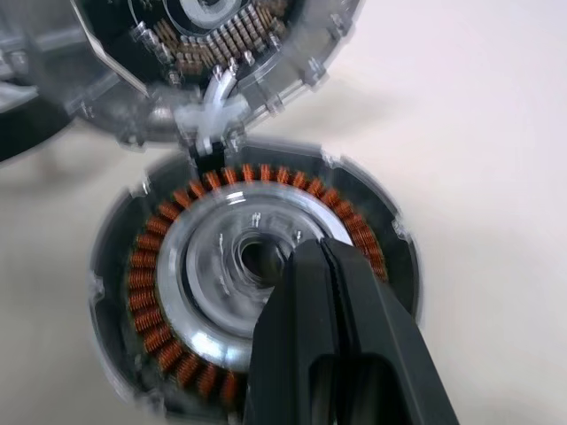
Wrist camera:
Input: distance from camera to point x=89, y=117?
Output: 89 millimetres.
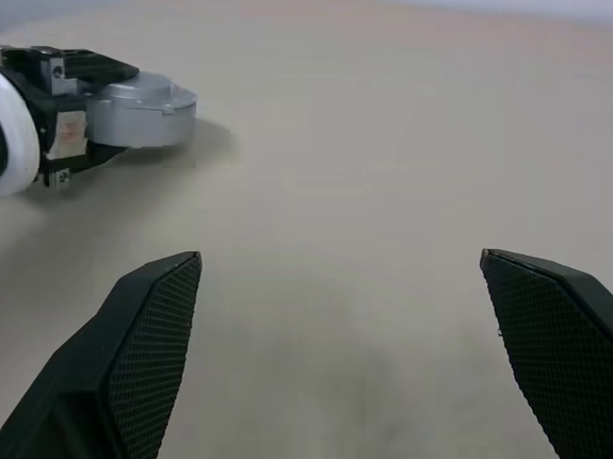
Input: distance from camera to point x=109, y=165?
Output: 258 millimetres.
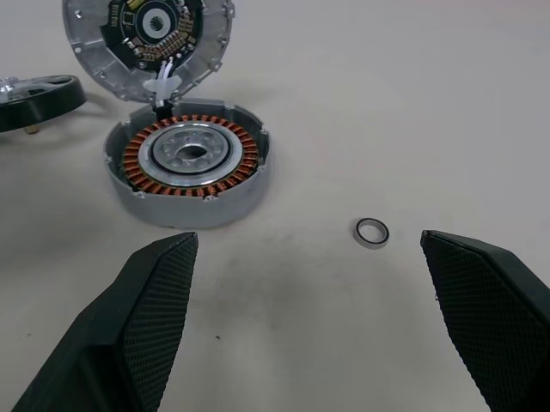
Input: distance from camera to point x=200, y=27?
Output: 196 millimetres.
